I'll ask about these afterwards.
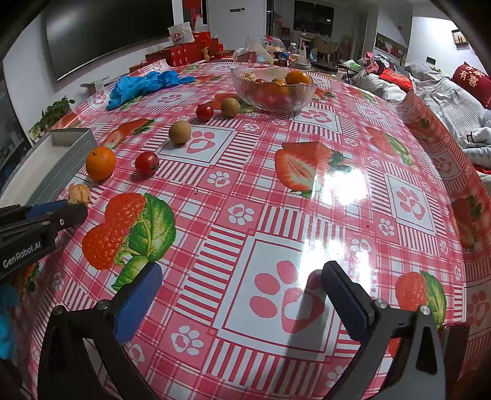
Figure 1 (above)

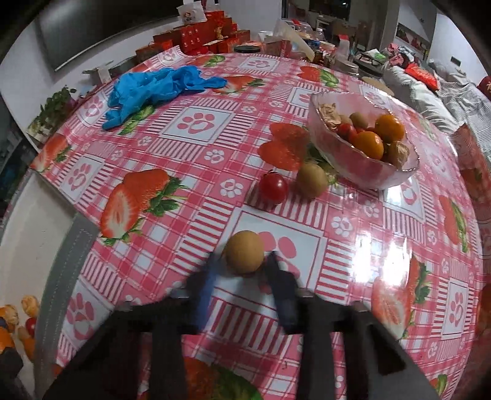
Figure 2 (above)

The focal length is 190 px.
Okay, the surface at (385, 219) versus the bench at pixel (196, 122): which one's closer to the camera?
The surface at (385, 219).
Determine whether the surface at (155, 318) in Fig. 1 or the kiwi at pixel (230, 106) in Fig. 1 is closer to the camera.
The surface at (155, 318) in Fig. 1.
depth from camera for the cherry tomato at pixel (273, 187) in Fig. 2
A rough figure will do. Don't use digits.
One hundred thirty-six millimetres.
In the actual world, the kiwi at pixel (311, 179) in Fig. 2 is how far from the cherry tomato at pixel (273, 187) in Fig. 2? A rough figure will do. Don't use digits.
Thirty-one millimetres.
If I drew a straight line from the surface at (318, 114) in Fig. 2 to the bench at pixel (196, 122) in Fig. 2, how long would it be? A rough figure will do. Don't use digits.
One hundred forty-one millimetres.
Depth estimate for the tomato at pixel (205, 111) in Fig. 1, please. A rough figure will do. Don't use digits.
Two hundred ten millimetres.
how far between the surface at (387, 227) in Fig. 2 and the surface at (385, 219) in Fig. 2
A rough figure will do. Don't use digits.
Eight millimetres.
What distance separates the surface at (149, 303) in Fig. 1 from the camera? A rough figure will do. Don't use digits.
Eighty-six millimetres.
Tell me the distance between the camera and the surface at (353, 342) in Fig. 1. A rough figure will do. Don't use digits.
Eighty-one millimetres.
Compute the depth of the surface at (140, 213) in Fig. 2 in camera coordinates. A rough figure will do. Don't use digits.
One hundred fifty millimetres.
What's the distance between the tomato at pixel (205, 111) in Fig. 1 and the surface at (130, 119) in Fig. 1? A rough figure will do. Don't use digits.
One hundred forty-four millimetres.
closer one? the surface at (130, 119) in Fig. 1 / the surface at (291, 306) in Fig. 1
The surface at (291, 306) in Fig. 1.
